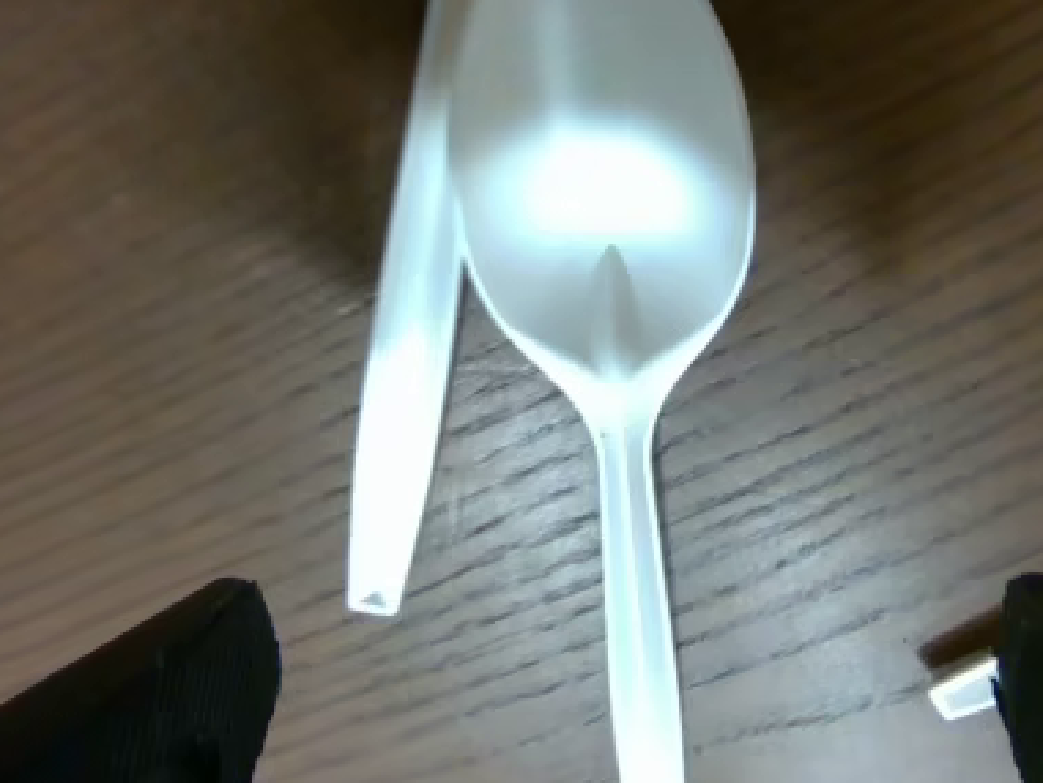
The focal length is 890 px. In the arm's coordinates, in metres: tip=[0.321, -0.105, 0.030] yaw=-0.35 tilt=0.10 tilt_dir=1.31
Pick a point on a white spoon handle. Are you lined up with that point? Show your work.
White spoon handle: at (636, 598)
Going straight down, the gripper lands at: (621, 465)
Offset right in the picture ~ 0.003 m
Offset up in the picture ~ -0.026 m
Picture right, in the arm's axes = (cos(yaw), sin(yaw)) = (cos(-0.35), sin(-0.35)) = (0.939, -0.343)
Picture up, in the arm's axes = (-sin(yaw), cos(yaw)) = (0.343, 0.939)
Move = offset right * picture right + offset up * picture up = 0.003 * (0.939, -0.343) + (-0.026) * (0.343, 0.939) = (-0.006, -0.025) m
Goal = tip + move = (0.321, -0.105) + (-0.006, -0.025) = (0.315, -0.130) m
Distance to move = sqrt((-0.006)**2 + (-0.025)**2) = 0.026 m
Lined up (within 0.02 m)? 0.026 >= 0.02, so no
